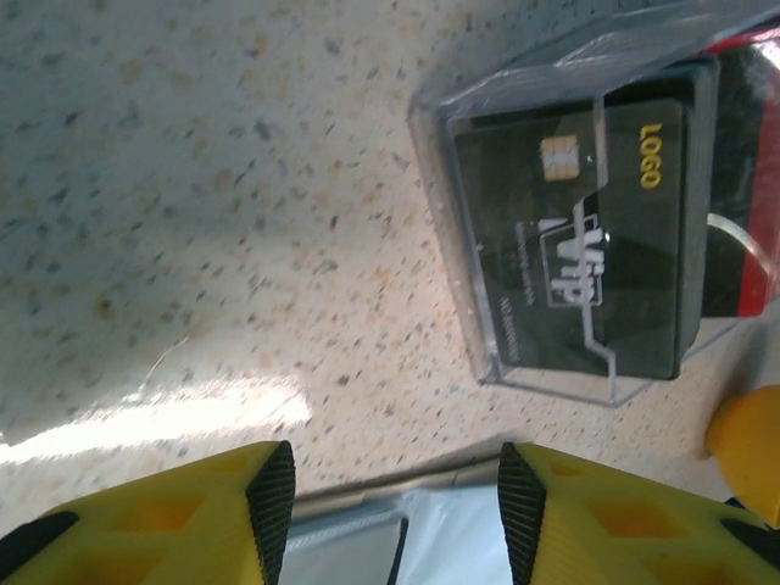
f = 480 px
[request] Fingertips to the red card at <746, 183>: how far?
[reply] Around 123 mm to the red card at <746, 183>.
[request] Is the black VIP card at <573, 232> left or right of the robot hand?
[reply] Right, no doubt.
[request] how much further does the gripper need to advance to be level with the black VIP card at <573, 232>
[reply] Looks like 55 mm.
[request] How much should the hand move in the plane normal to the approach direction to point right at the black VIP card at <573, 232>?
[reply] Move 47 mm to the right and 29 mm up.
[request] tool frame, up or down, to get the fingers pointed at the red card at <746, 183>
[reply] To aim directly at the red card at <746, 183>, the end effector must shift, in its own frame, up.
